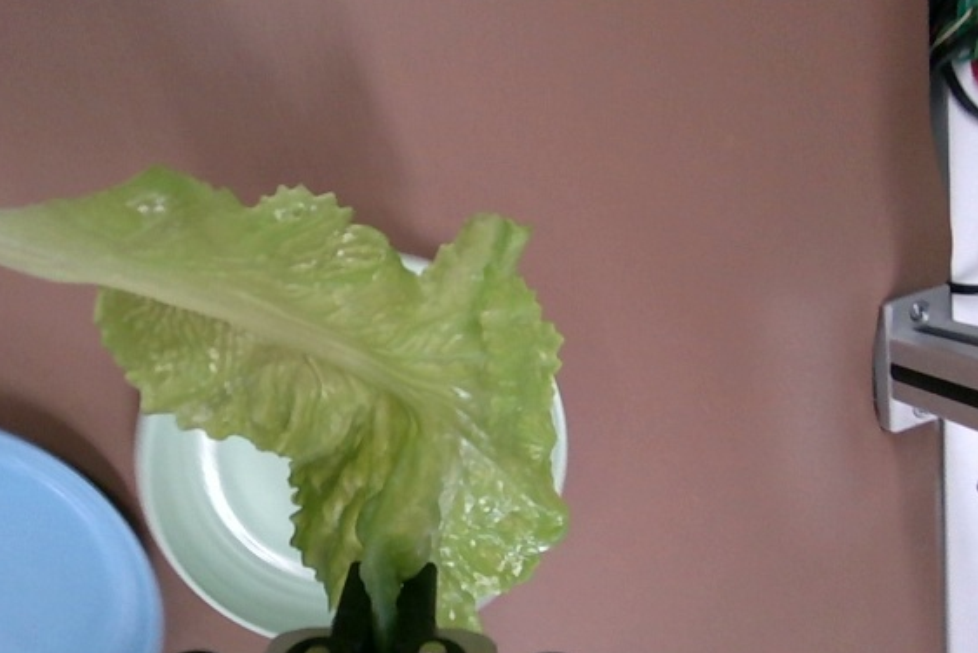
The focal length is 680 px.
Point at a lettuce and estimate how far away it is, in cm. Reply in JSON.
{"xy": [272, 323], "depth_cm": 14.9}
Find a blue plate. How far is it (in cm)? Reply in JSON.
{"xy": [16, 601], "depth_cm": 32.2}
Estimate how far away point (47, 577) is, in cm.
32.1
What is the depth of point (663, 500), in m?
0.382
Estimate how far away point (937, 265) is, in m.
0.374
